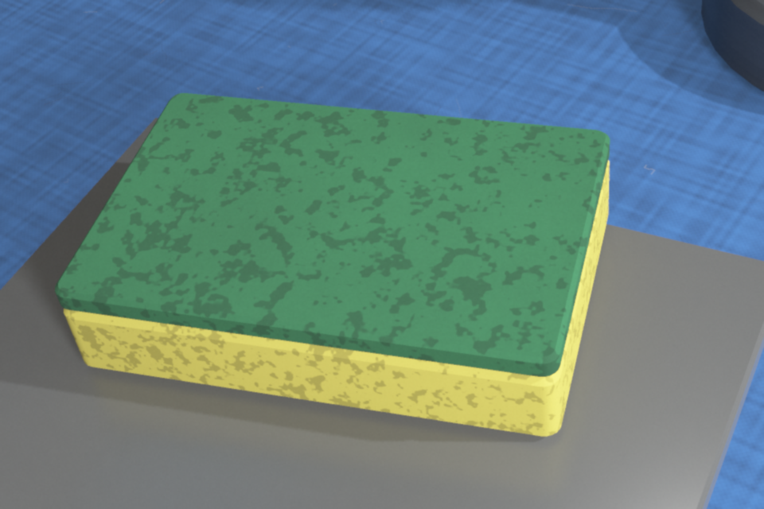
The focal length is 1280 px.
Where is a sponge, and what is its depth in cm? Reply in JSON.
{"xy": [349, 258], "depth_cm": 27.6}
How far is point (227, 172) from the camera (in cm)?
30.2
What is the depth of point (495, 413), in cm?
26.6
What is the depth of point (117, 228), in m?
0.29
